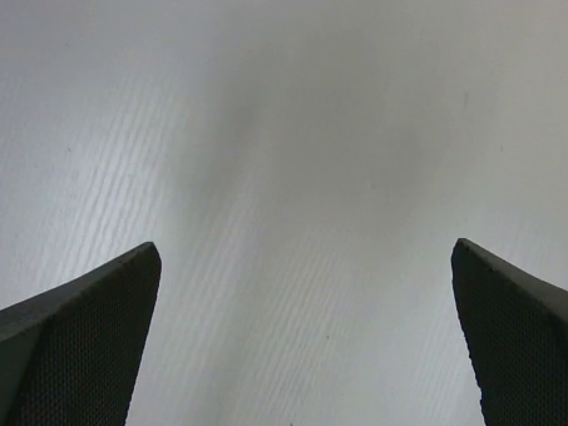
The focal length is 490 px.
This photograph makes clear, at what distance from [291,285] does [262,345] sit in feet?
0.136

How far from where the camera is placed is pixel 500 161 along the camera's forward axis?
0.314 metres

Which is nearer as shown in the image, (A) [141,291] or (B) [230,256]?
(A) [141,291]

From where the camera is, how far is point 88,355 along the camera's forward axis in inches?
4.15

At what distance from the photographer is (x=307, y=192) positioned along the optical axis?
295 mm

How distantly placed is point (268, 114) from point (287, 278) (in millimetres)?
100

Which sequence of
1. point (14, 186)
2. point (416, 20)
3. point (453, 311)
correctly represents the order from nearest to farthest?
point (14, 186)
point (416, 20)
point (453, 311)

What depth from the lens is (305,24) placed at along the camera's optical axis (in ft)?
0.913

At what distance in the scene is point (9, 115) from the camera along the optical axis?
0.858 feet

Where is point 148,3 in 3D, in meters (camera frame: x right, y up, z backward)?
(-0.073, 0.114, -0.263)

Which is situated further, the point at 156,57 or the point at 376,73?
the point at 376,73

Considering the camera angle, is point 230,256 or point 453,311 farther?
point 453,311

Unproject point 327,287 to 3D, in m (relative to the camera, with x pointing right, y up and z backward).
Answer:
(0.028, -0.046, -0.308)

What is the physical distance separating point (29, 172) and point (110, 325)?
186 mm

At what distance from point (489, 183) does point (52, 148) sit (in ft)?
0.867

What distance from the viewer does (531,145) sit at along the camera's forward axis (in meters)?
0.316

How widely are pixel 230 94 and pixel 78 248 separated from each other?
12.1 cm

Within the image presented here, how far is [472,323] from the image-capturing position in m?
0.129

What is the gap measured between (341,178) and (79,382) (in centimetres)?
21.7

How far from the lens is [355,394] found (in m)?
0.324

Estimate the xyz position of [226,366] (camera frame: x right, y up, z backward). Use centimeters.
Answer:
(-3.5, -9.4, -30.6)

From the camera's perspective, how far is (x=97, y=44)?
0.861 ft

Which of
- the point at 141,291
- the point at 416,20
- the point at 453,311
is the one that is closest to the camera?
the point at 141,291
